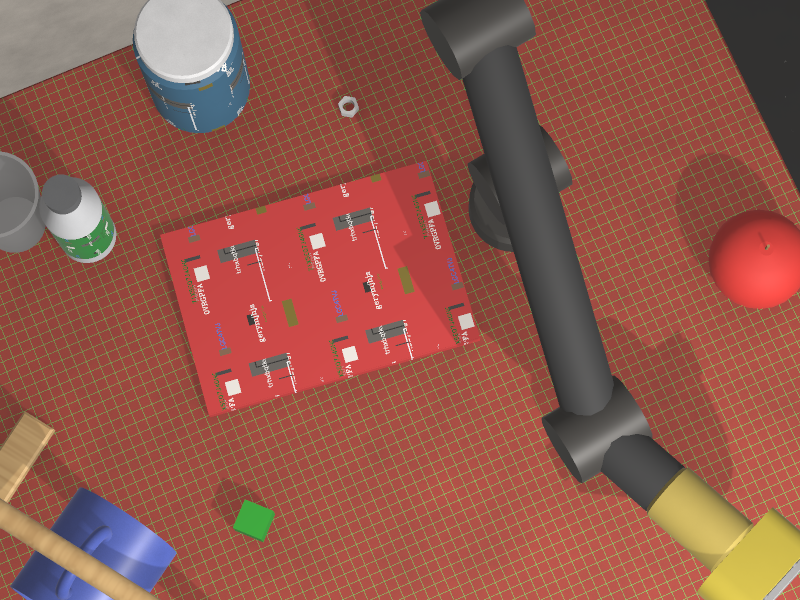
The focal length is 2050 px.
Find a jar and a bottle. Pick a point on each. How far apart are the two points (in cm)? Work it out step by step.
Jar: at (192, 62), depth ~ 166.8 cm
Bottle: at (77, 218), depth ~ 167.5 cm
Offset across the image ~ 15.8 cm
Depth offset = 167.5 - 166.8 = 0.7 cm
Total distance = sqrt(offset across the image**2 + depth offset**2) = sqrt(15.8**2 + 0.7**2) = 15.8 cm
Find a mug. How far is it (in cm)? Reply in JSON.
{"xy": [100, 542], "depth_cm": 149.7}
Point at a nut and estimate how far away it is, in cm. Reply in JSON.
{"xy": [347, 100], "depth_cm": 181.1}
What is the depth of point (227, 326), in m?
1.764
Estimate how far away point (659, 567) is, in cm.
173.0
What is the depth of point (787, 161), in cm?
256.1
